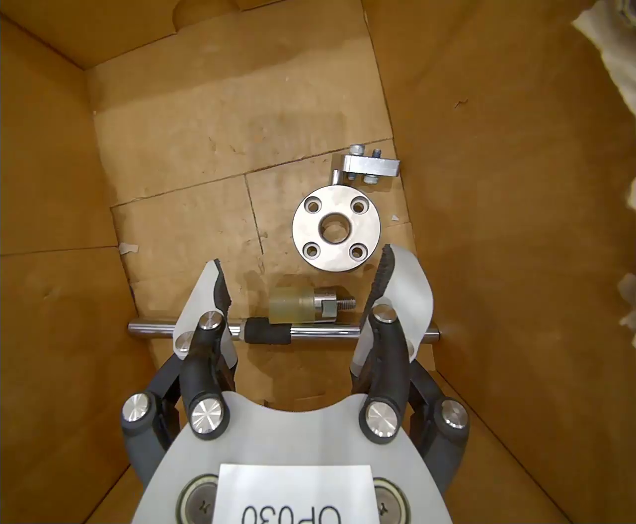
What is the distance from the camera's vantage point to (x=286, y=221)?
20.65 inches

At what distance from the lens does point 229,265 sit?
1.784 feet

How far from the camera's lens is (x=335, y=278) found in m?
0.530

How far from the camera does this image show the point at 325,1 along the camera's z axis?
46.7cm
